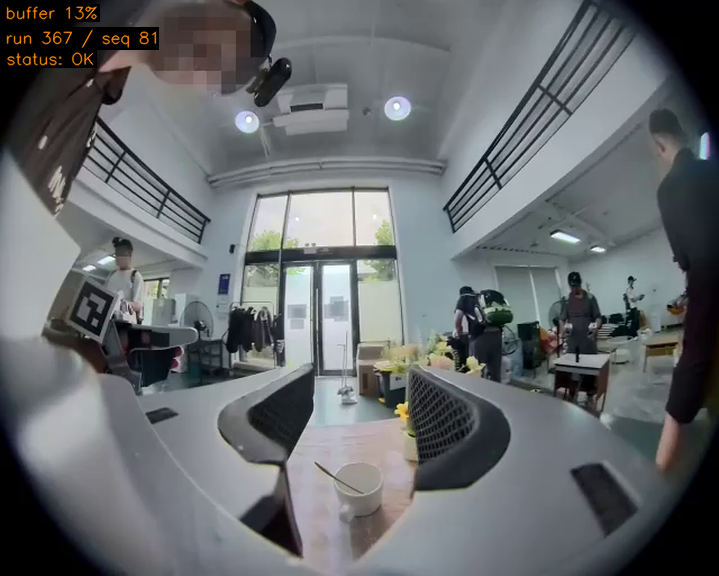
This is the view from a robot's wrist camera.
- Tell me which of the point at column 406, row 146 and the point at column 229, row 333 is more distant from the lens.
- the point at column 406, row 146
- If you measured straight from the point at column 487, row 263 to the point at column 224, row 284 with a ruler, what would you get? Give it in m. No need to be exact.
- approx. 5.8 meters
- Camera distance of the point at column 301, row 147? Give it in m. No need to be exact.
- approx. 3.6 meters
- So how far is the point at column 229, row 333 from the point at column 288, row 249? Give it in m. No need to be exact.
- approx. 2.1 meters
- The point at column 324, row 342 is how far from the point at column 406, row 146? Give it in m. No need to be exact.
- approx. 5.3 meters
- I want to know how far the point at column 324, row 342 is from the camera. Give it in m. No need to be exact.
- approx. 3.2 meters
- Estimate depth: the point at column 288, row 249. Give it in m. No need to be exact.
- approx. 3.5 meters
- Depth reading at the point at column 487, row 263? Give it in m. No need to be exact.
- approx. 3.4 meters
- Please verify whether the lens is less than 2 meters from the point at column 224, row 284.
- no
